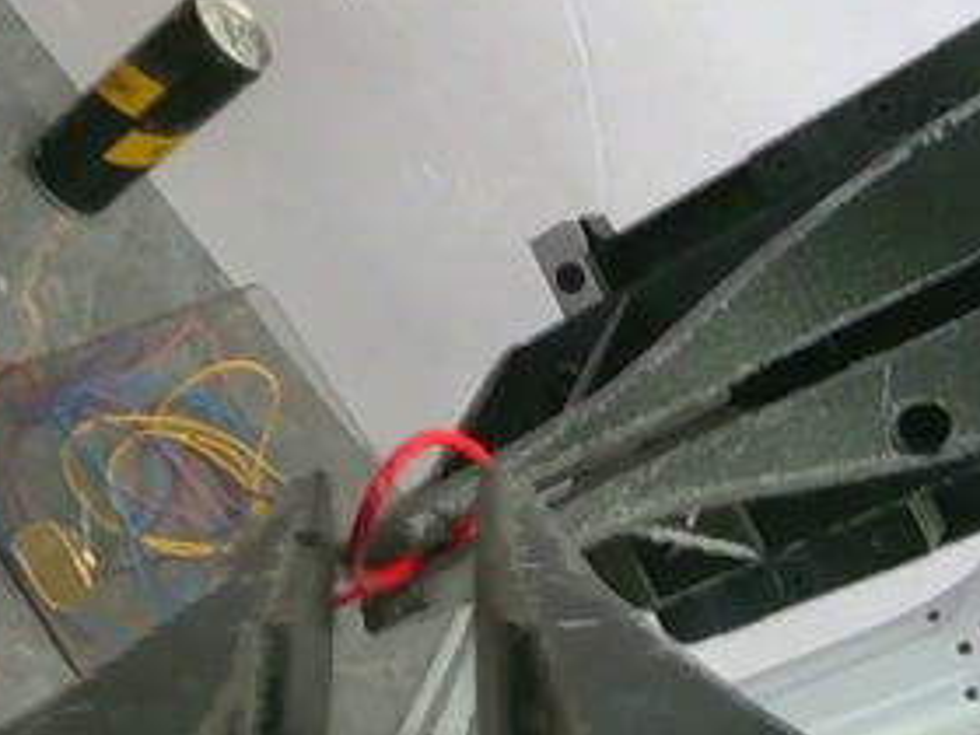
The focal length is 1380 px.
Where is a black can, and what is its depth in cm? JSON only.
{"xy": [204, 54], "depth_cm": 71.0}
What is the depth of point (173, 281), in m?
0.823
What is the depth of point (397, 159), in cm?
86.6
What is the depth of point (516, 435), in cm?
22.7
